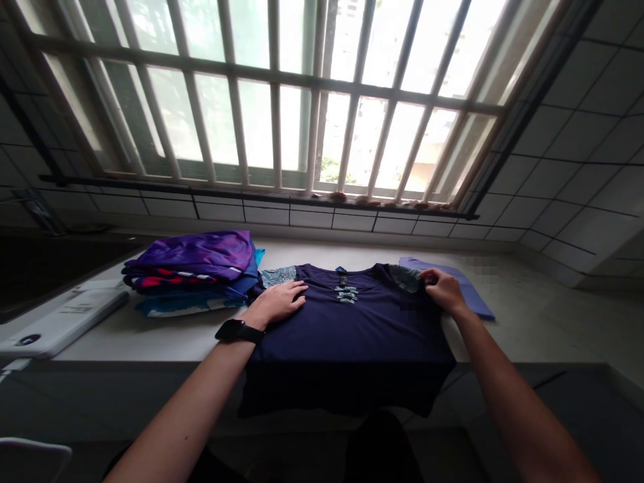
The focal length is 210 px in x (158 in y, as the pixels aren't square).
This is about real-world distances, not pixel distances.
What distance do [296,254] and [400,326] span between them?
385 mm

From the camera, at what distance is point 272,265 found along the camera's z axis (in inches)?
23.06

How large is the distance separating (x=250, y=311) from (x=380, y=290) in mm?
294

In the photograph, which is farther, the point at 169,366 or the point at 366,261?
the point at 366,261

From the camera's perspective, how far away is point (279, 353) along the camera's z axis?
337 mm

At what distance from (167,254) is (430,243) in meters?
0.794

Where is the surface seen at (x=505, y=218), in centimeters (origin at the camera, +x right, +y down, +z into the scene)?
(67.8, -11.4, 72.3)

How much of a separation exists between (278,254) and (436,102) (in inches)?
26.23

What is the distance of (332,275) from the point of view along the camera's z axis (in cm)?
55.9

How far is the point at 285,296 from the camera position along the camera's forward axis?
421 mm

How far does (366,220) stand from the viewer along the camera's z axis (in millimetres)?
755

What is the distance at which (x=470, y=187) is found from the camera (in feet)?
2.166

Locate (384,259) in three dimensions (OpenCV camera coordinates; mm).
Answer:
(207, 77, 673)

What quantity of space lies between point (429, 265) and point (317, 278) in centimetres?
34.9

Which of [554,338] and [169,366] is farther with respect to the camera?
[554,338]

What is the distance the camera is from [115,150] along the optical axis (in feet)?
2.137

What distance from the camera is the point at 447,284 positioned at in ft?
1.291

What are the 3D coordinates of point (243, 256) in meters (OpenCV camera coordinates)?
(-0.166, 0.045, 0.470)

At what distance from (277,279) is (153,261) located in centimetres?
23.7

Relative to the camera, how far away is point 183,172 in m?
0.723
